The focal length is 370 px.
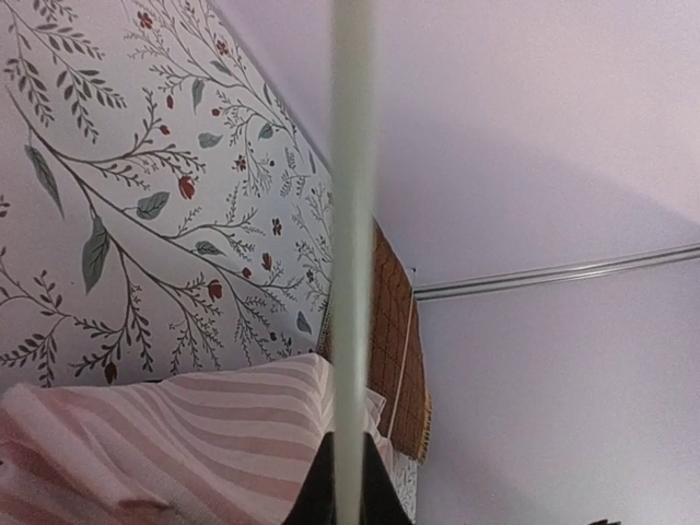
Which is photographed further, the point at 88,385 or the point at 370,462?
the point at 88,385

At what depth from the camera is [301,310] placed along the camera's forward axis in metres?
0.36

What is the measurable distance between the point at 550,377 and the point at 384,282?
49.0 cm

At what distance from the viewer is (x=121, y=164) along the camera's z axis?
0.606ft

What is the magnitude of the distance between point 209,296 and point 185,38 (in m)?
0.20

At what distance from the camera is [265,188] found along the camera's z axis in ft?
1.09

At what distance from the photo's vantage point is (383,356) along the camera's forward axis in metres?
0.51

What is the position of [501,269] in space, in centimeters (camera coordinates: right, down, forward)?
(36.8, 2.9, 83.5)

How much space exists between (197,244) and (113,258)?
0.231ft

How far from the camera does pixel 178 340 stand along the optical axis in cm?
21.1

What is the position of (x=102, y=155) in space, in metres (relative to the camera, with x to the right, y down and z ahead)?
(-0.135, -0.056, 0.171)

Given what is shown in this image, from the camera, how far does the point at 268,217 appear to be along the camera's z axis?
331mm

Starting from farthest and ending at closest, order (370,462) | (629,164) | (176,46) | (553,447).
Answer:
(553,447), (629,164), (176,46), (370,462)

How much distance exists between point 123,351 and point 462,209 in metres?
0.56

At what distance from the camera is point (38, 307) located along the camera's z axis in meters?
0.13

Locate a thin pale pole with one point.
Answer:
[352, 252]

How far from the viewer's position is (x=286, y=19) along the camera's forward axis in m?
0.32

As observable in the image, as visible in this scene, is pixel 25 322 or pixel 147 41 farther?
pixel 147 41
